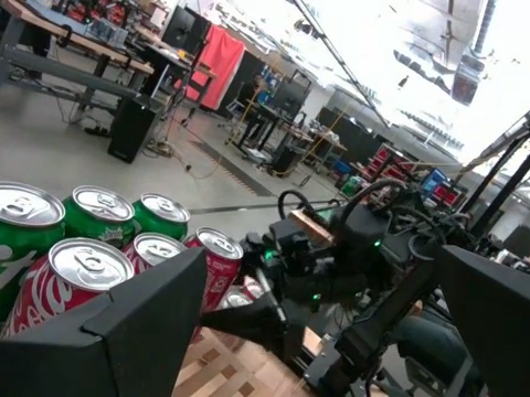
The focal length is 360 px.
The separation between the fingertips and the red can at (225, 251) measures 0.265 meters.
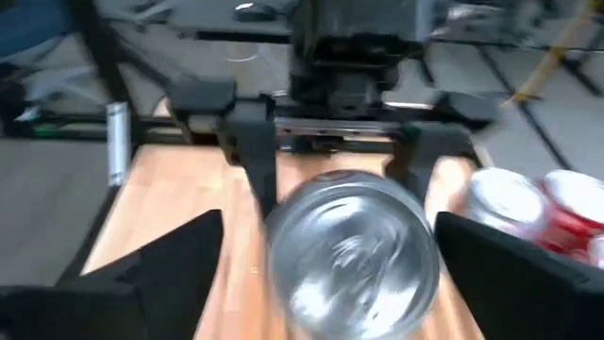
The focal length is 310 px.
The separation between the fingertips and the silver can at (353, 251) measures 0.014 meters.
